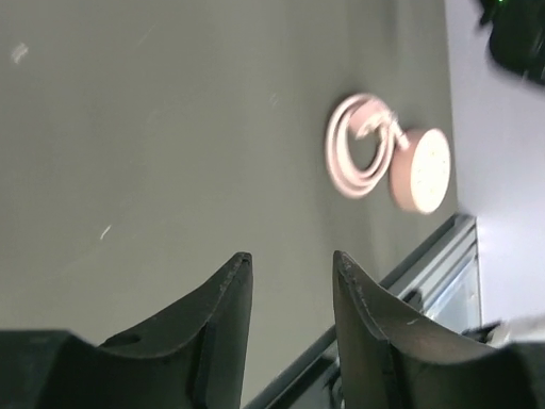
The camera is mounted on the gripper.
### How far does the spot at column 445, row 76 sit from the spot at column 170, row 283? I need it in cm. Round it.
Approximately 47 centimetres.

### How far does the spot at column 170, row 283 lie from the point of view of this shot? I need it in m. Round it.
Approximately 0.30 metres.

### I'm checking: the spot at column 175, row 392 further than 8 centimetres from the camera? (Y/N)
N.

